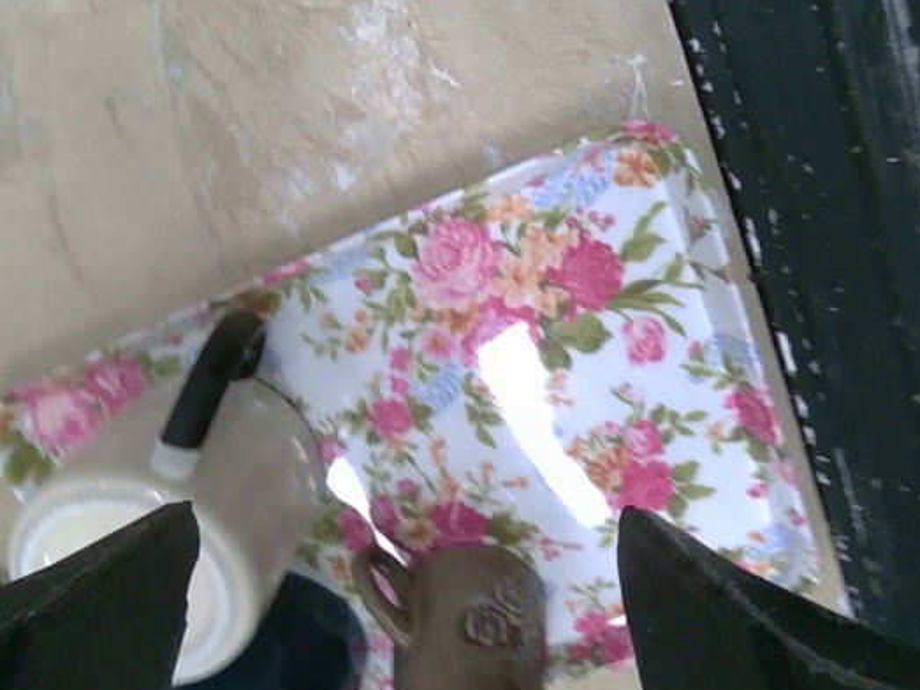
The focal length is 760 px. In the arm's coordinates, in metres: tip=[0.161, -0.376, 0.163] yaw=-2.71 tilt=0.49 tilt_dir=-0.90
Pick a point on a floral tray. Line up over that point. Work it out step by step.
Floral tray: pixel (516, 367)
Spot straight below the gripper: (473, 321)
Gap right in the image ≈ 0.017 m
Gap up in the image ≈ -0.018 m
Image right, in the arm's axes = (cos(yaw), sin(yaw)) = (cos(-2.71), sin(-2.71)) = (-0.908, -0.418)
Image up, in the arm's axes = (-sin(yaw), cos(yaw)) = (0.418, -0.908)
Move = gap right · image right + gap up · image up = 0.017 · (-0.908, -0.418) + (-0.018) · (0.418, -0.908) = (-0.023, 0.009) m
Target = tip + move = (0.161, -0.376) + (-0.023, 0.009) = (0.138, -0.367) m
Distance to move = √((-0.023)² + 0.009²) = 0.025 m
Lined up already (within 0.02 m)? 0.025 ≥ 0.02, so no
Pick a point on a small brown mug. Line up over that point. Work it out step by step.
Small brown mug: pixel (460, 604)
Spot straight below the gripper: (473, 321)
Gap right in the image ≈ 0.001 m
Gap up in the image ≈ -0.102 m
Image right, in the arm's axes = (cos(yaw), sin(yaw)) = (cos(-2.71), sin(-2.71)) = (-0.908, -0.418)
Image up, in the arm's axes = (-sin(yaw), cos(yaw)) = (0.418, -0.908)
Move = gap right · image right + gap up · image up = 0.001 · (-0.908, -0.418) + (-0.102) · (0.418, -0.908) = (-0.044, 0.092) m
Target = tip + move = (0.161, -0.376) + (-0.044, 0.092) = (0.117, -0.284) m
Distance to move = √((-0.044)² + 0.092²) = 0.102 m
Lined up already (within 0.02 m)? 0.102 ≥ 0.02, so no
